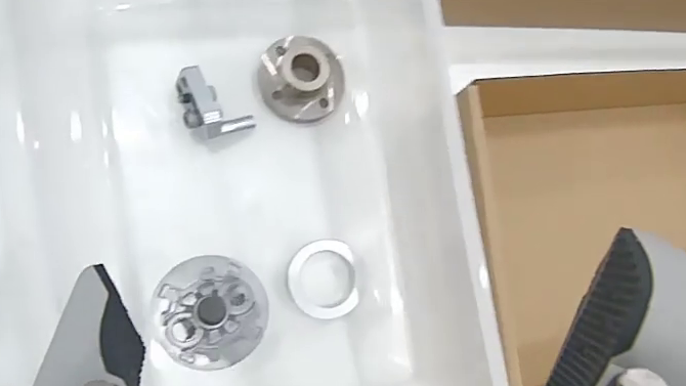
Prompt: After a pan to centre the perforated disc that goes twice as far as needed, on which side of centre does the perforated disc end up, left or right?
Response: Right

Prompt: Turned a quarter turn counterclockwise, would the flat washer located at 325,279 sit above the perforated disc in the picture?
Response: Yes

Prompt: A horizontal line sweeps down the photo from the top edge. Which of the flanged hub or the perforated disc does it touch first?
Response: The flanged hub

